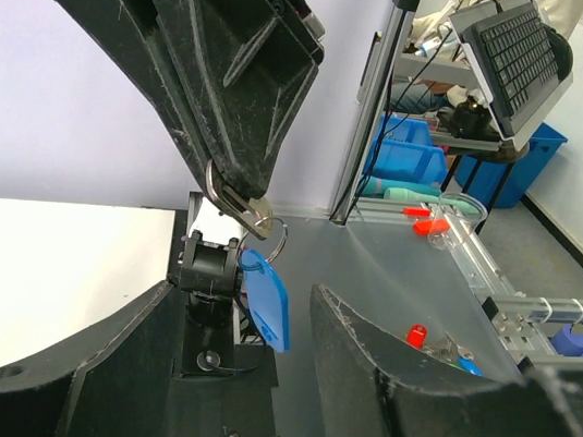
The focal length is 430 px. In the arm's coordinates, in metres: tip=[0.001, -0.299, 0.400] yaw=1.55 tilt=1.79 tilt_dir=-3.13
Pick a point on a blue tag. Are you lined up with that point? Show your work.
Blue tag: at (267, 296)
Spot straight below the gripper: (242, 290)
Offset right in the image ≈ 0.006 m
Offset up in the image ≈ -0.025 m
Image right, in the arm's axes = (cos(yaw), sin(yaw)) = (cos(1.55), sin(1.55)) = (0.021, 1.000)
Image up, in the arm's axes = (-sin(yaw), cos(yaw)) = (-1.000, 0.021)
Move = offset right × image right + offset up × image up = 0.006 × (0.021, 1.000) + (-0.025) × (-1.000, 0.021) = (0.025, 0.005) m
Goal = tip + move = (0.001, -0.299) + (0.025, 0.005) = (0.026, -0.294) m
Distance to move = √(0.025² + 0.005²) = 0.025 m
Lined up (within 0.02 m)? 0.025 ≥ 0.02, so no
